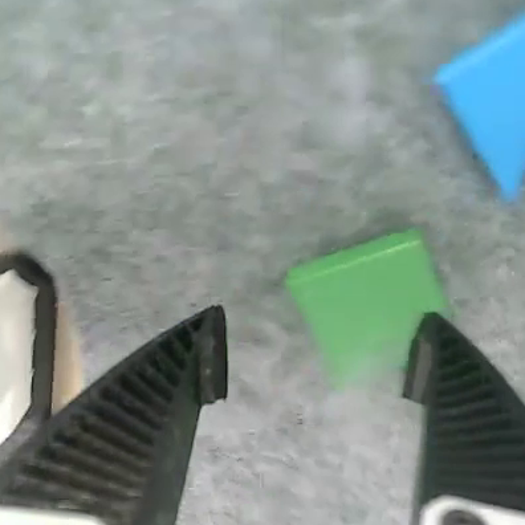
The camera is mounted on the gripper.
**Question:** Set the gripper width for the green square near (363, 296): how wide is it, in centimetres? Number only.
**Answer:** 3.5

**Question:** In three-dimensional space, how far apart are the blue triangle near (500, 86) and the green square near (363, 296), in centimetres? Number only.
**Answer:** 6.0

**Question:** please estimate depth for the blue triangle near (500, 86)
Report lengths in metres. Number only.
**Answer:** 0.129

